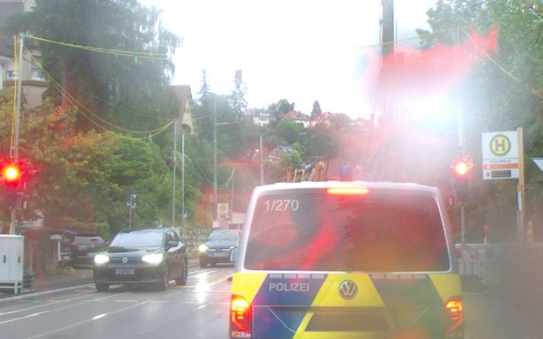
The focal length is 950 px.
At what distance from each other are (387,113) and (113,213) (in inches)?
811

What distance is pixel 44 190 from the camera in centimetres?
2892

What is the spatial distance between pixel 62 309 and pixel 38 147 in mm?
11091

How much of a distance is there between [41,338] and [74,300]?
308 inches

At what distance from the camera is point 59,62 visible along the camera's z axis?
53.6 meters

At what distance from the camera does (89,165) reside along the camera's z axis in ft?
101

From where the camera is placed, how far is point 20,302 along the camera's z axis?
69.9 ft

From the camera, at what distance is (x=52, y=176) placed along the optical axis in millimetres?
29088

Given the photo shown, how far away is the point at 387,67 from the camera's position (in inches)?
2307

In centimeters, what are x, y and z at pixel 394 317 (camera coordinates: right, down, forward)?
(90, 104, 692)

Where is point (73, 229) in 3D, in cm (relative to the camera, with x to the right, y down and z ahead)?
(-839, 245, 4098)

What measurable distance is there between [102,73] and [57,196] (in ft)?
57.1

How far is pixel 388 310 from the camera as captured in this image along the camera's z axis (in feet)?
22.7

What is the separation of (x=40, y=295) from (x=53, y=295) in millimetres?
727

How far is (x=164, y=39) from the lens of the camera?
2525 inches

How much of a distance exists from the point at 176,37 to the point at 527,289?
49377 millimetres

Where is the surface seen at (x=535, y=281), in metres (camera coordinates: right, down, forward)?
(6.22, 2.50, 22.05)

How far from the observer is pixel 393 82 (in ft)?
192
